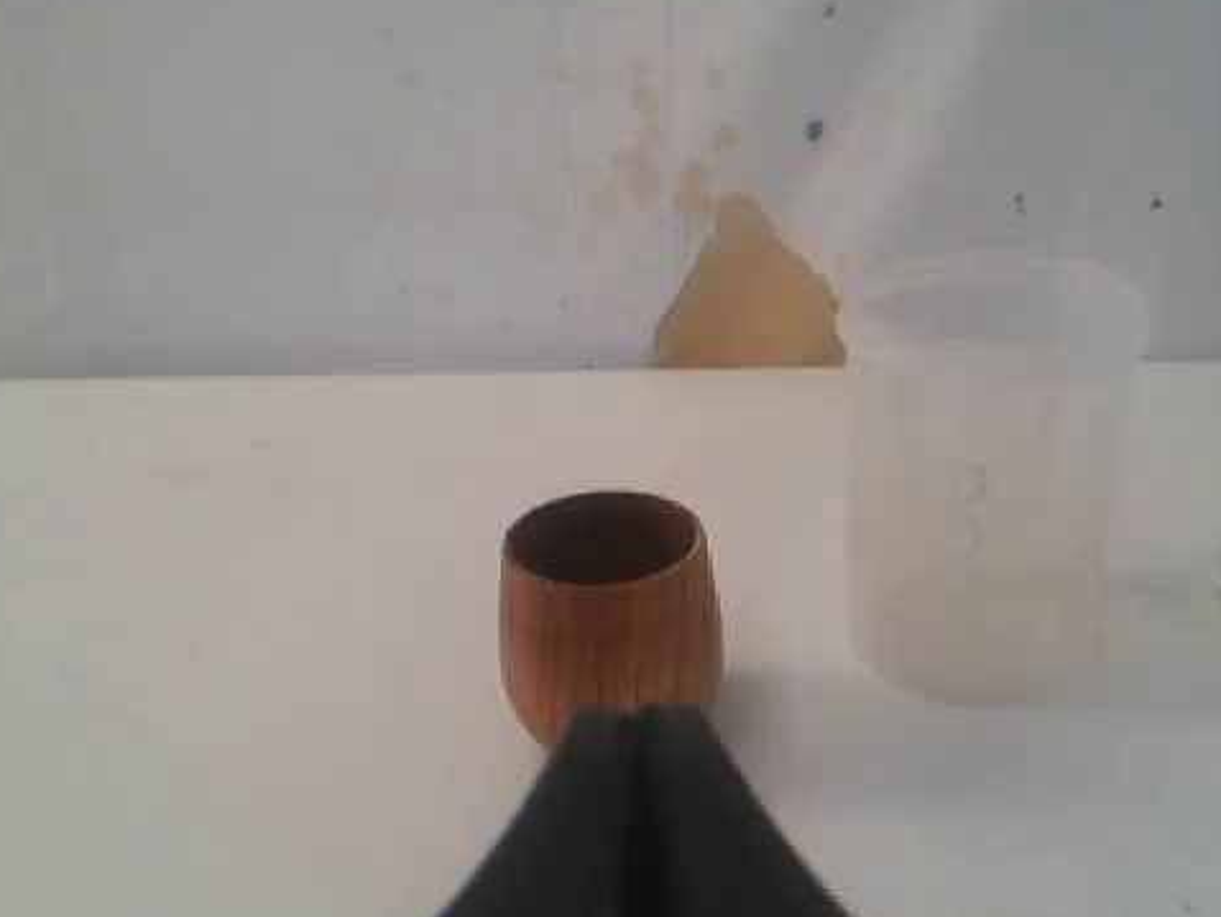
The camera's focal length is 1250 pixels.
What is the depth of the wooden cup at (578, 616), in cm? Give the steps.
True span ≈ 6.6 cm
Opposite edges: (502, 631), (713, 592)
Span in pixels = √((713 - 502)² + (631 - 592)²) = 215 px
Distance from the camera = focal length · true span / span in pixels = 1250 · 6.6 / 215 = 38.4 cm
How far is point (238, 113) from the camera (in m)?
0.730
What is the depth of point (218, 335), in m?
0.797
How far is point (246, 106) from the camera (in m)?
0.727
